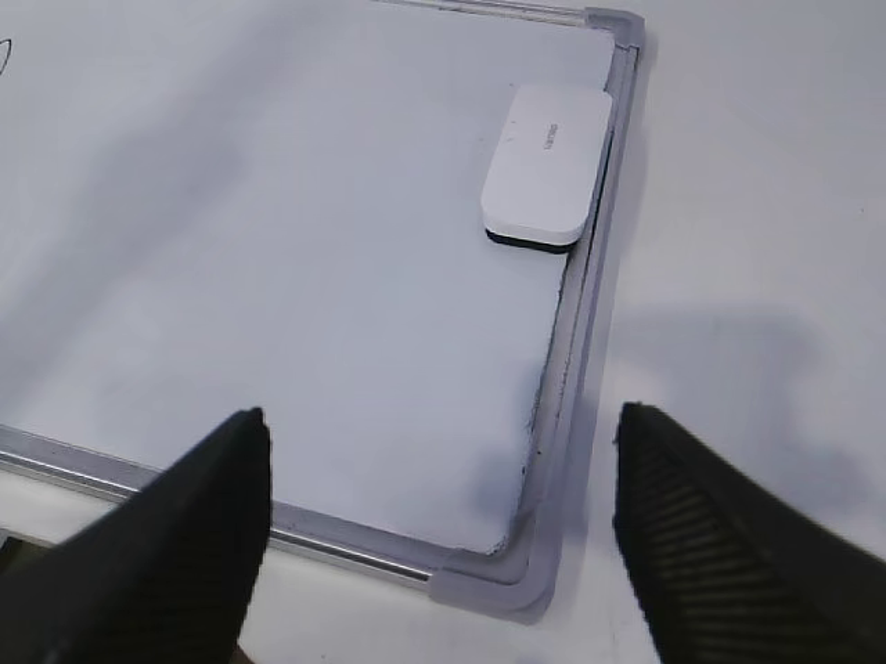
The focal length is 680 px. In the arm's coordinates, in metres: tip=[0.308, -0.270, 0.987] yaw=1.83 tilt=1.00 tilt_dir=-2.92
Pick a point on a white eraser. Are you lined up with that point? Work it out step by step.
White eraser: pixel (536, 197)
Spot straight below the gripper: (405, 623)
Offset right in the picture: about 0.070 m
Offset up in the picture: about 0.218 m
Picture right, in the arm's axes = (cos(yaw), sin(yaw)) = (cos(1.83), sin(1.83)) = (-0.256, 0.967)
Picture up, in the arm's axes = (-sin(yaw), cos(yaw)) = (-0.967, -0.256)
Move = offset right * picture right + offset up * picture up = 0.070 * (-0.256, 0.967) + 0.218 * (-0.967, -0.256) = (-0.229, 0.012) m
New position = tip + move = (0.308, -0.270) + (-0.229, 0.012) = (0.079, -0.258) m
Length of the move = sqrt((-0.229)^2 + 0.012^2) = 0.229 m
Lined up (within 0.02 m)? 0.229 >= 0.02, so no
